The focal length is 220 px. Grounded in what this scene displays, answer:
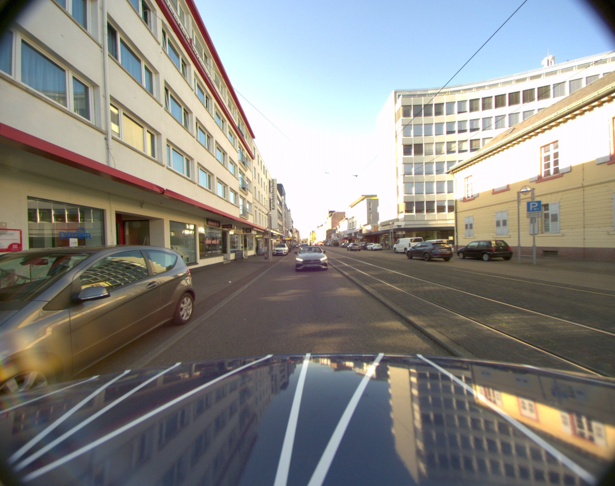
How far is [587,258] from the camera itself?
41.3ft

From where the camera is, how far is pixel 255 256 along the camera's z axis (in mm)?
28291

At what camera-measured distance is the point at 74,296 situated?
239 cm

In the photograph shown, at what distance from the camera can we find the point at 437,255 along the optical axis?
14907mm

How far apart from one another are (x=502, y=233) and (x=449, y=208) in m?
19.9

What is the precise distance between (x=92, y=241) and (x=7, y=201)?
2.45 m

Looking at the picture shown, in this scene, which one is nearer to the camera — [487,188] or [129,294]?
[129,294]

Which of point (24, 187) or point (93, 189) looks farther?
point (93, 189)

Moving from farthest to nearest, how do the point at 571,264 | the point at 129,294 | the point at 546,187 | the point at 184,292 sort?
1. the point at 546,187
2. the point at 571,264
3. the point at 184,292
4. the point at 129,294

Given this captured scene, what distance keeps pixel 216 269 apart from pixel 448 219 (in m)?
36.6

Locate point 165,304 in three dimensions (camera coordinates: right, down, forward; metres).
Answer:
(-2.45, 1.01, 3.71)

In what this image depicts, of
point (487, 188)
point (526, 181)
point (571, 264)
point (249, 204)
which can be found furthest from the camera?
point (249, 204)

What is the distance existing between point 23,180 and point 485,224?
27.1 m

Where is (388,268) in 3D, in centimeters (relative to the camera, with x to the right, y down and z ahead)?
(450, 131, 1225)

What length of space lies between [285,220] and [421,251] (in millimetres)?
54472

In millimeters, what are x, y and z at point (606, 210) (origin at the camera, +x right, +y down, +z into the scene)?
(16224, -1873, 11754)

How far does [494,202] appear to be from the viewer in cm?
1860

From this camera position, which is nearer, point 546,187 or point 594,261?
point 594,261

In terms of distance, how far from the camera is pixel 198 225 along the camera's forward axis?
13370mm

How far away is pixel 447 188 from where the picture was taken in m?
35.5

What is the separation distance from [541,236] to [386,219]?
2820 cm

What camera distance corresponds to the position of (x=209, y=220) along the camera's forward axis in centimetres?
1455

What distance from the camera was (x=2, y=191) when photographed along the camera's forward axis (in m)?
4.67
